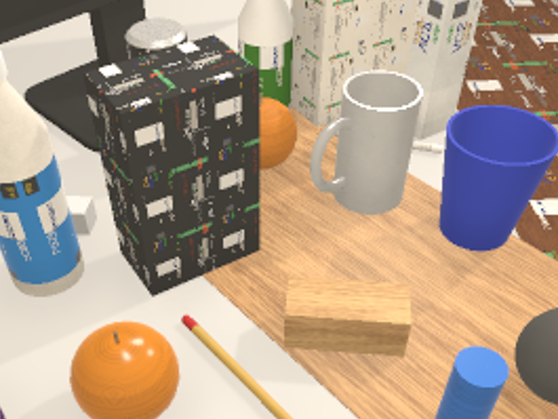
The cylinder near (466, 405) is at a depth of 36.4 centimetres.
Point (22, 207) is at a depth of 46.2 centimetres.
Point (251, 215) is at a depth of 53.4 centimetres.
Point (451, 66) is at a depth of 66.3 centimetres.
Point (497, 68) is at a depth of 272.9 centimetres.
Point (333, 81) is at a depth of 69.2 centimetres.
Seen from the camera, of point (253, 329) and point (525, 76) the further one is point (525, 76).
